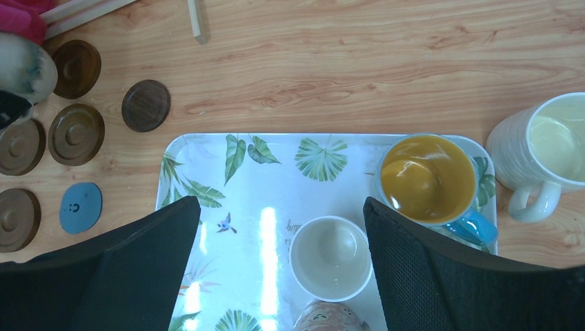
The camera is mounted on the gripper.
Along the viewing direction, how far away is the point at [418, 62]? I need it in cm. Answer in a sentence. The point at [418, 62] sits about 40.4 centimetres away.
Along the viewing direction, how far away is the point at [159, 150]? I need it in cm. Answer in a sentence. The point at [159, 150] sits about 47.5 centimetres away.
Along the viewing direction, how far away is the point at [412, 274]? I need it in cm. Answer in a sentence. The point at [412, 274] sits about 8.8 centimetres away.
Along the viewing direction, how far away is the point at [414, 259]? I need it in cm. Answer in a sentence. The point at [414, 259] sits about 8.7 centimetres away.
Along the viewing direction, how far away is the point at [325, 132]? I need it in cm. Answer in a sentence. The point at [325, 132] sits about 41.8 centimetres away.
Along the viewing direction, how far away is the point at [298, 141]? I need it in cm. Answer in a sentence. The point at [298, 141] sits about 41.8 centimetres away.
